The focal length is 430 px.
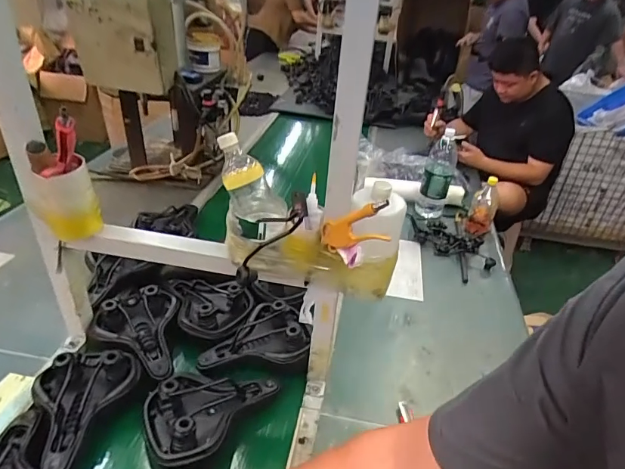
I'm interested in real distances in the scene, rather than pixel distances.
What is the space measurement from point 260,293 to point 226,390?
0.968ft

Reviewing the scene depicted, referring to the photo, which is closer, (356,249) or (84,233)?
(356,249)

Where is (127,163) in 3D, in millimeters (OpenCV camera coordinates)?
(-694, -268, 1675)

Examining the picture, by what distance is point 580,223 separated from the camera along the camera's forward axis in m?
2.508

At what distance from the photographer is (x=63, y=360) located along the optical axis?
2.838ft

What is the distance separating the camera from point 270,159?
2751 mm

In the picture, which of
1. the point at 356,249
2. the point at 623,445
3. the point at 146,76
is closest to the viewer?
the point at 623,445

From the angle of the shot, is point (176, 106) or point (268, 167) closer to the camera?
point (176, 106)

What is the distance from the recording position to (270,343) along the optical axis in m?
0.978

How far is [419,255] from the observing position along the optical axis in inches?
52.71

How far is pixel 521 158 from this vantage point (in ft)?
6.419

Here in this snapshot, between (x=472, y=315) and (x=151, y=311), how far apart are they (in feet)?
2.699

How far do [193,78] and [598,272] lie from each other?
7.911 feet

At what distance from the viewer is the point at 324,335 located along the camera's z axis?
0.879 m

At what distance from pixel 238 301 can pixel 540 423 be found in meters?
0.838

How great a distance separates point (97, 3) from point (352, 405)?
4.321 feet

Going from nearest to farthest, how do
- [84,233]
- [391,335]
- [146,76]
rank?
[84,233]
[391,335]
[146,76]

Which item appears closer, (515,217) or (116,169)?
(116,169)

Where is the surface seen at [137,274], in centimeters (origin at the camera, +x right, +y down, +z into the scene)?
(-45.4, 10.4, 116.0)

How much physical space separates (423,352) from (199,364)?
0.528 m

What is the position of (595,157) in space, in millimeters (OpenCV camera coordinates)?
(1567, -424, 2301)

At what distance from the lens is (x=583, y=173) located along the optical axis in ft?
7.741

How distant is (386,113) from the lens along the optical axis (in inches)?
100.48
